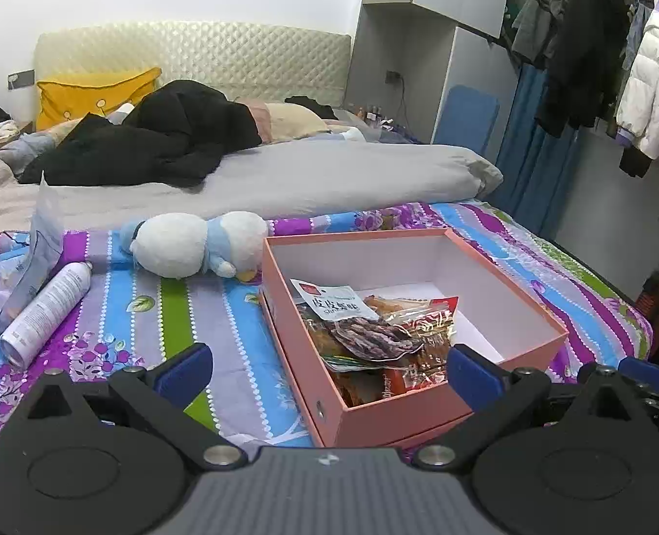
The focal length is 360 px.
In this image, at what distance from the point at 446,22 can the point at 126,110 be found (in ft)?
5.779

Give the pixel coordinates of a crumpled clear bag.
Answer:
(15, 278)

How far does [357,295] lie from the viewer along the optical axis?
24.17 inches

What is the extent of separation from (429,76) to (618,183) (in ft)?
4.544

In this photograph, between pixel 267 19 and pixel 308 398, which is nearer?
pixel 308 398

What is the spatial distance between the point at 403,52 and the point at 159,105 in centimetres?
181.1

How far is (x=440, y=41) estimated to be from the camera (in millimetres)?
1761

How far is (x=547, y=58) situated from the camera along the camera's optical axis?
1.280 m

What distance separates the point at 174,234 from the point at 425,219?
24.37 inches

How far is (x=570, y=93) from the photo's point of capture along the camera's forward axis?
1152 millimetres

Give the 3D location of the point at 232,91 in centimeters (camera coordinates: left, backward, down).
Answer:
(52.3, -173.6, -94.4)

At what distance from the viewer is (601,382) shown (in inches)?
2.93

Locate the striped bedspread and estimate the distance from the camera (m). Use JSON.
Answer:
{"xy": [234, 327], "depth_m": 0.503}

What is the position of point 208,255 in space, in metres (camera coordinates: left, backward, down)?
(0.191, -0.551, -0.019)

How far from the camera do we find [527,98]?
80.87 inches

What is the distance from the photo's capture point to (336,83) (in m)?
1.988

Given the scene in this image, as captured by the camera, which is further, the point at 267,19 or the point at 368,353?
the point at 267,19

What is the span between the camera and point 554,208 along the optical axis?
2.137m

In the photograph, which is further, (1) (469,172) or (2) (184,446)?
(1) (469,172)
